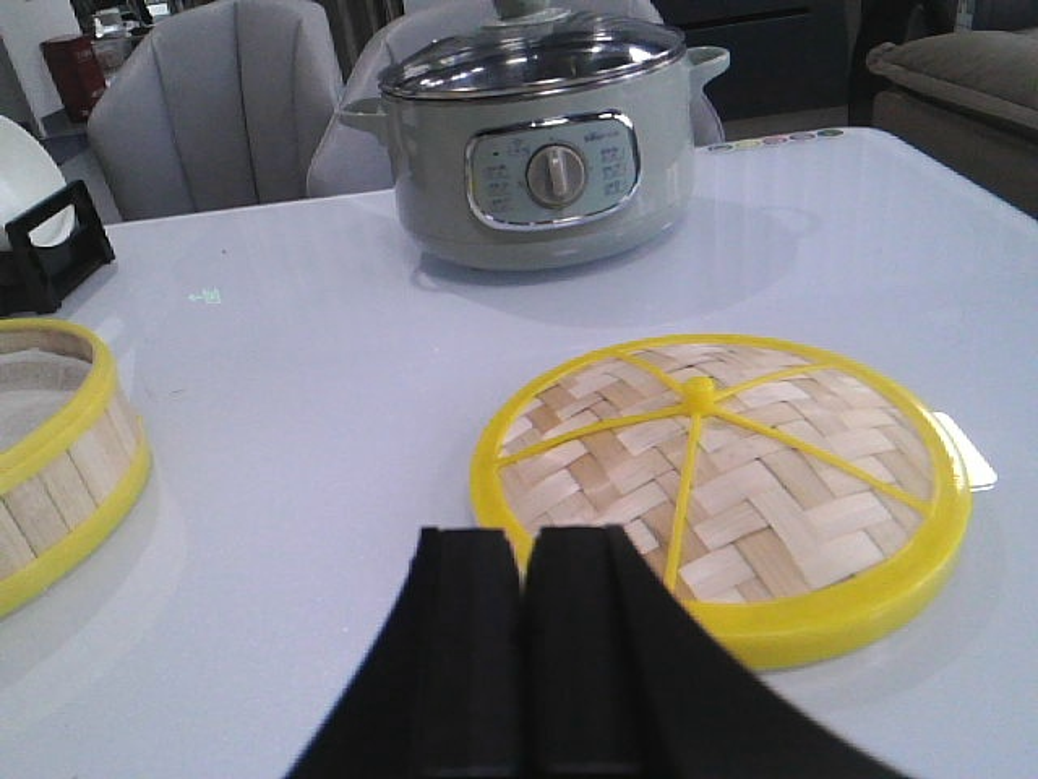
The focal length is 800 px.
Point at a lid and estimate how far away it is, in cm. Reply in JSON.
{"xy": [784, 486], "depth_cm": 32.5}
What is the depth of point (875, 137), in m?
0.81
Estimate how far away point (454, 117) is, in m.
0.55
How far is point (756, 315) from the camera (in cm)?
52.0
